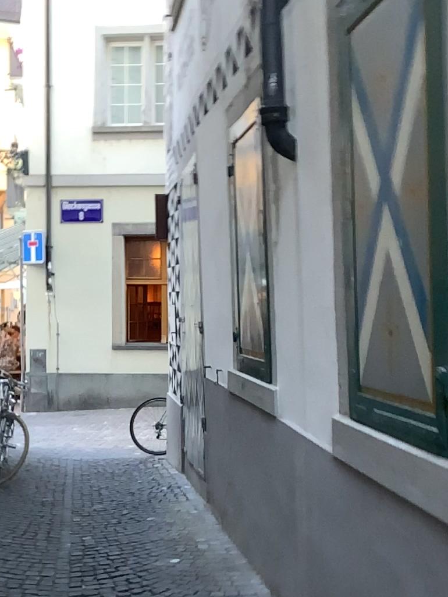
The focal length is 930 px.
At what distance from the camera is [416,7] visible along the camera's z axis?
2.70 meters

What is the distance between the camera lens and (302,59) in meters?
3.91

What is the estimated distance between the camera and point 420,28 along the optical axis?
2.67 metres

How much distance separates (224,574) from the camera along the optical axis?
16.2ft

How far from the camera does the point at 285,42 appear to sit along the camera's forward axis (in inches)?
163

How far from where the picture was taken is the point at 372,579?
319cm

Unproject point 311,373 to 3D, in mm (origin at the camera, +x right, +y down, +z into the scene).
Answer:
(373, 323, 4007)

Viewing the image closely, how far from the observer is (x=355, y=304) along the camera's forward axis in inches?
133

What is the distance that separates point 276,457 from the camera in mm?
4588

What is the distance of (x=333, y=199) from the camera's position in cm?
359
